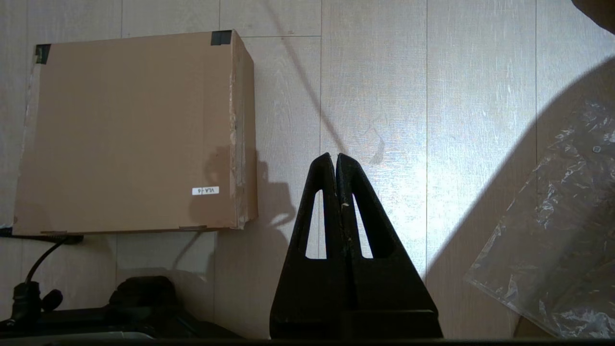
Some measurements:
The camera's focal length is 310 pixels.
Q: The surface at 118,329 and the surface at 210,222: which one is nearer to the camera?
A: The surface at 118,329
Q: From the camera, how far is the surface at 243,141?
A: 56.6 cm
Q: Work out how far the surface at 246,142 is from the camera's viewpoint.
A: 59.0 cm
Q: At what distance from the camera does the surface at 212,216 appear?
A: 48.4 cm
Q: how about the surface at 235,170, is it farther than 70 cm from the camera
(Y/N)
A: N
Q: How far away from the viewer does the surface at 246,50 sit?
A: 67.6 cm
